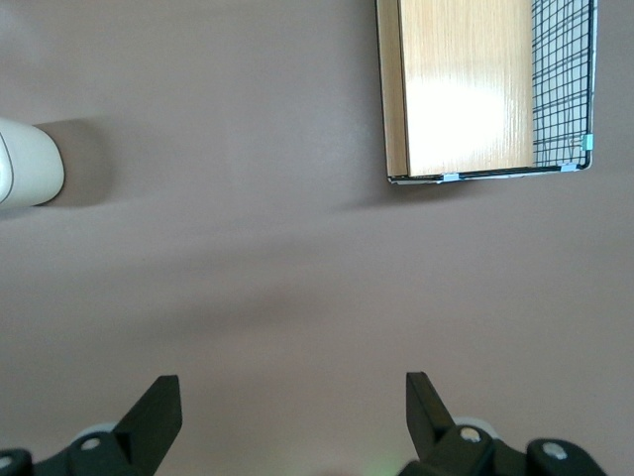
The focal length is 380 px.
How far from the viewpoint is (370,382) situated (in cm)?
68.5

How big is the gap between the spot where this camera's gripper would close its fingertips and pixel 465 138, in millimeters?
414

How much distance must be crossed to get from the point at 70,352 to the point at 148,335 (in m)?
0.143

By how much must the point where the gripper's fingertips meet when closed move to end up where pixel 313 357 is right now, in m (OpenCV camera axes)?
(-0.004, 0.157, 0.521)

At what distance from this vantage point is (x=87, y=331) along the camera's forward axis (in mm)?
663

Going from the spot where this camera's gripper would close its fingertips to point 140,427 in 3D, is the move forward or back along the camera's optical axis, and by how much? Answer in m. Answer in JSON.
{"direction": "back", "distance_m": 0.048}

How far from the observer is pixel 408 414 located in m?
0.136

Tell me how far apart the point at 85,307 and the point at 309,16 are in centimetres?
61.2

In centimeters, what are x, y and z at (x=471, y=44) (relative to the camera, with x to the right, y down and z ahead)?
(18.1, -23.6, 45.9)

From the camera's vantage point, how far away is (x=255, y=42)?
59.6 centimetres

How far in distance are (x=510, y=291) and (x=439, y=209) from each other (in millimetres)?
194

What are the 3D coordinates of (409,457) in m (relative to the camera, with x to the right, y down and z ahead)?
(0.165, 0.410, 0.709)

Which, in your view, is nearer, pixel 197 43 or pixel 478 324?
pixel 197 43

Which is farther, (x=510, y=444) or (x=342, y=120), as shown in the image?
(x=510, y=444)

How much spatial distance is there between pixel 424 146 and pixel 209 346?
487 mm

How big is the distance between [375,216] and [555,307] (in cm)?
36.0

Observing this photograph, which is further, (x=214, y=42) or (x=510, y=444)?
(x=510, y=444)

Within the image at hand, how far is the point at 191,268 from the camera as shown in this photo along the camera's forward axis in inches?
25.55

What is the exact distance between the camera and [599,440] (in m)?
0.710

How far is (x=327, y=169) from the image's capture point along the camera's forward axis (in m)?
0.627

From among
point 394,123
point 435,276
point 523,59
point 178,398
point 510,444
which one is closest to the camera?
point 178,398

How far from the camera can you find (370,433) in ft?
2.298

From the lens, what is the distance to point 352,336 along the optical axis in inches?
26.43

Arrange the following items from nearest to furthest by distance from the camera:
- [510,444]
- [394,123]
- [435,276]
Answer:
[394,123] < [435,276] < [510,444]

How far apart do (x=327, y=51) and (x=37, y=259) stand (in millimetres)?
596

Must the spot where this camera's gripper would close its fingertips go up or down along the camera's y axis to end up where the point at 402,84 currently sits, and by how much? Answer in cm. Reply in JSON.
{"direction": "up", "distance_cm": 24.4}

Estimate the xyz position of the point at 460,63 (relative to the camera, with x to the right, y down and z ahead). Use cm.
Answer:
(16.9, -21.3, 46.2)
